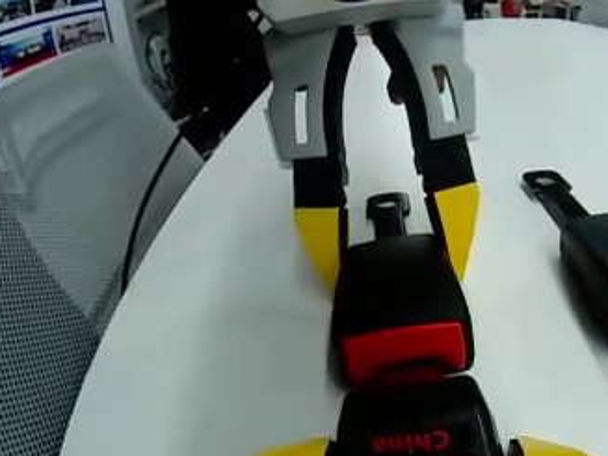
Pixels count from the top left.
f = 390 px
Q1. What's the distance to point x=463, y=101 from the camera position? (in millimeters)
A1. Roughly 164 mm.

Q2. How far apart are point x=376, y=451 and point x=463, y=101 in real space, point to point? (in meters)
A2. Roughly 0.149 m in a straight line.

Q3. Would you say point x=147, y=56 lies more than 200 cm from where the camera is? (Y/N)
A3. N

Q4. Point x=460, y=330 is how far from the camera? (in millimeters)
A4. I'd say 124 mm.

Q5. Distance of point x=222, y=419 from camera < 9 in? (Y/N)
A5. Y

